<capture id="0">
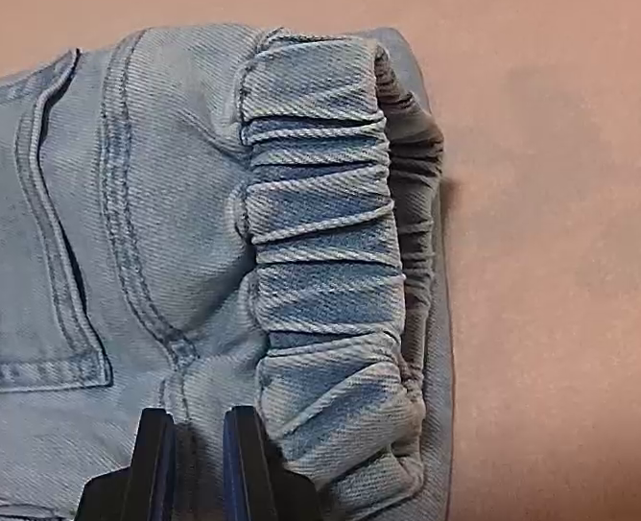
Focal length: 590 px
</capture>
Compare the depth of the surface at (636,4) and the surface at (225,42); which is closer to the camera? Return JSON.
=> {"result": "surface at (225,42)"}
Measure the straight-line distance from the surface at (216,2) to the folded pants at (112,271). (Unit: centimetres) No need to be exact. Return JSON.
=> {"result_cm": 20}
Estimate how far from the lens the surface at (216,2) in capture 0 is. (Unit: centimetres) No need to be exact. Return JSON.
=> {"result_cm": 28}
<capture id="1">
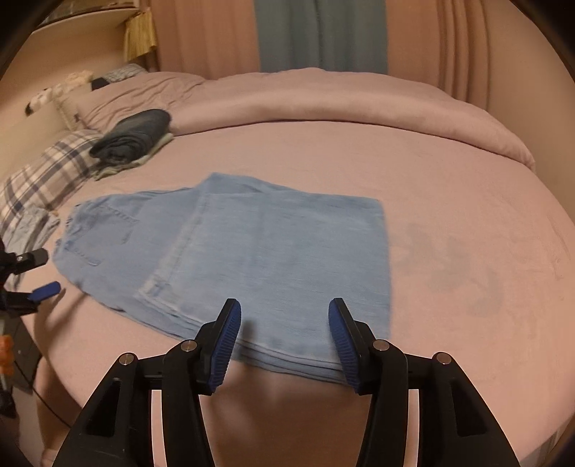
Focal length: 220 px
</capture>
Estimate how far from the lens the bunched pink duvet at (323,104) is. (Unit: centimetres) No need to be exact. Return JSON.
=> {"result_cm": 46}
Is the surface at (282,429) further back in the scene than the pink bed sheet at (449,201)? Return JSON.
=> {"result": false}
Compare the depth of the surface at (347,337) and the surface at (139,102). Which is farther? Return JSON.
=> {"result": "surface at (139,102)"}
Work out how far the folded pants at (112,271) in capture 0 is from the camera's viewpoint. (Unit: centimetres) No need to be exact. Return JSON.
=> {"result_cm": 13}
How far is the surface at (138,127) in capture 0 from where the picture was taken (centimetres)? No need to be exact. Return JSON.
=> {"result_cm": 13}
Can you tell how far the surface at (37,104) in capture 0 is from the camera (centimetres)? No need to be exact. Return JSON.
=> {"result_cm": 14}
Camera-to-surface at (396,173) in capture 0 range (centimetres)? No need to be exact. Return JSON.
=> {"result_cm": 14}
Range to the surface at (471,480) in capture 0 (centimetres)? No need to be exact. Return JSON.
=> {"result_cm": 12}
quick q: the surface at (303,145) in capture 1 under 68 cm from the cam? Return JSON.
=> {"result": true}
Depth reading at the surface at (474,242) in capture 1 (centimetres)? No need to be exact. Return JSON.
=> {"result_cm": 18}
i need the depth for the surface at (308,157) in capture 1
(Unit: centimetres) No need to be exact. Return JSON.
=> {"result_cm": 34}
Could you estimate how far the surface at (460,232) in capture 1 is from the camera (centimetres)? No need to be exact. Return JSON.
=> {"result_cm": 19}
